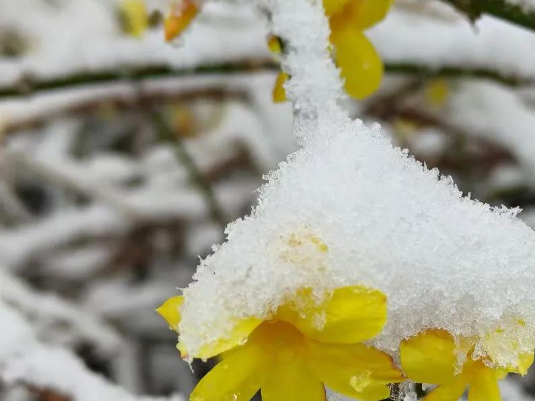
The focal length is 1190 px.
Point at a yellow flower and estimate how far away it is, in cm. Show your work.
Location: (295, 359)
Opposite edges: (192, 392), (383, 324)
Size in pixels = sqrt((383 - 192)**2 + (392 - 324)**2) = 203 px
True size ~ 2.5 cm
Depth = focal length * true size / size in pixels = 1190 * 2.5 / 203 = 14.7 cm
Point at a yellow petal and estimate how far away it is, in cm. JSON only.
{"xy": [289, 382], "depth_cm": 14.7}
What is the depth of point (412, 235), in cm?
14.8
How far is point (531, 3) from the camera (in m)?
0.193
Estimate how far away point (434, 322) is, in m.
0.148
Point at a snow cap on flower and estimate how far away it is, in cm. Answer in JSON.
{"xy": [377, 249], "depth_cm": 14.5}
